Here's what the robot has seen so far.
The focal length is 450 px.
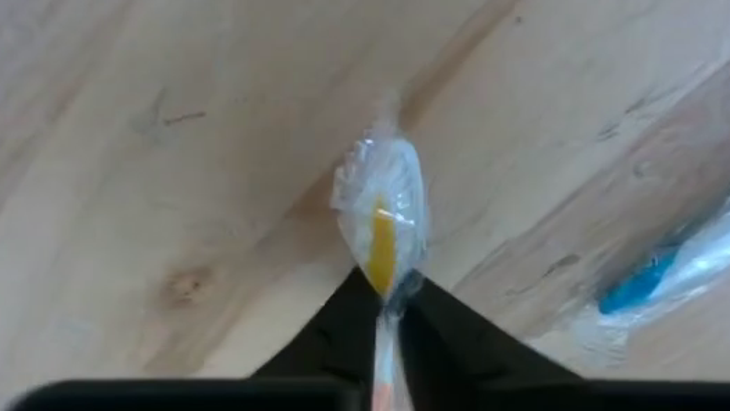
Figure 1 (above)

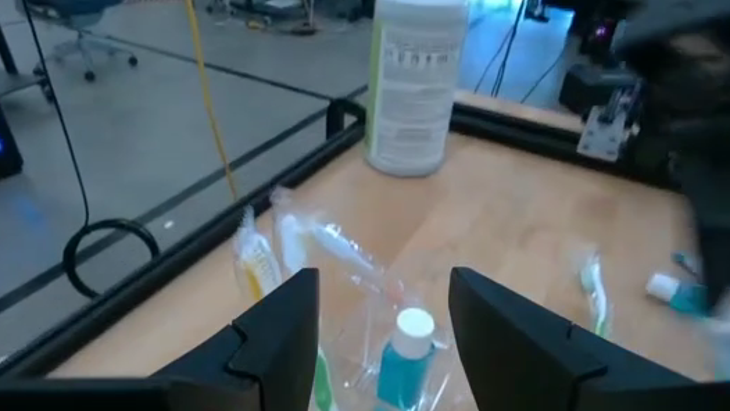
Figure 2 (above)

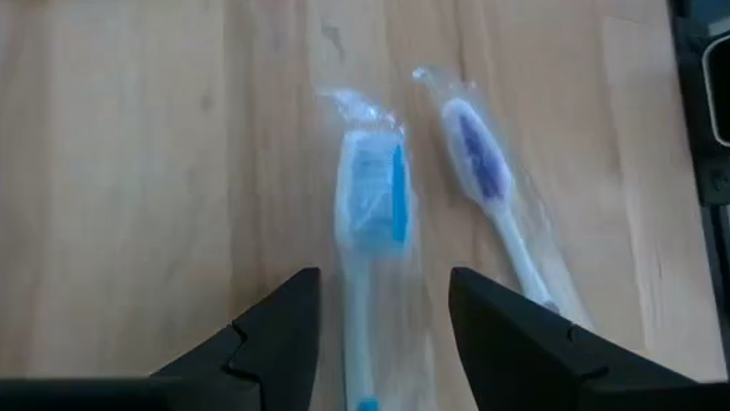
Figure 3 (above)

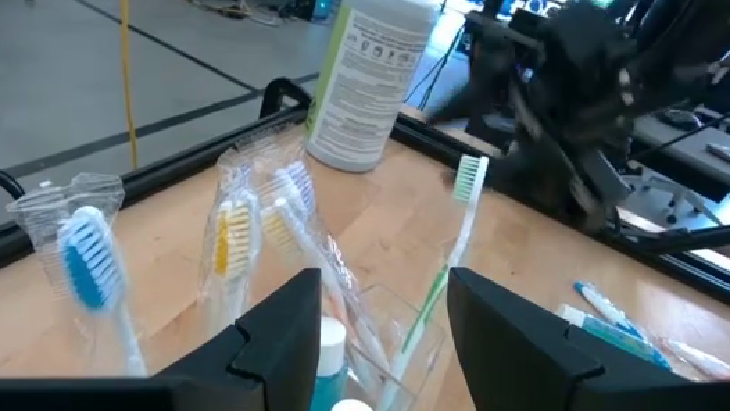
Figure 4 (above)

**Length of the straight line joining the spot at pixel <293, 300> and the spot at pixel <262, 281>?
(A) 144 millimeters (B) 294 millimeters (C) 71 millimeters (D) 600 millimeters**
B

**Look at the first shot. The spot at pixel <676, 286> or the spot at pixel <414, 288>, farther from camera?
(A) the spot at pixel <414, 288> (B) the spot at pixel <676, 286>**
B

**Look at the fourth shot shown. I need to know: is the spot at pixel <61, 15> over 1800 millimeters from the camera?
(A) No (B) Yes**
B

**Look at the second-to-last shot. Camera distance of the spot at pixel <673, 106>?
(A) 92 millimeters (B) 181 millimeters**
B

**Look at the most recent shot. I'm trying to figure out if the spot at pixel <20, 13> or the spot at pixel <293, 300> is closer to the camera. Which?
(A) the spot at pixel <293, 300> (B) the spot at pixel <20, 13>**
A

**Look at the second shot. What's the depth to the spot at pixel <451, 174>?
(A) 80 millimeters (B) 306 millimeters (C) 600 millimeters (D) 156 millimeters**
C

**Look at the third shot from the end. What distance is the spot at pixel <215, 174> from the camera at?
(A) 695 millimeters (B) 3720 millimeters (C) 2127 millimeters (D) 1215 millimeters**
C

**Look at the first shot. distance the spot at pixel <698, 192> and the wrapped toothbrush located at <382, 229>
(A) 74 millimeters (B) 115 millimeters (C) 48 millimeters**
A

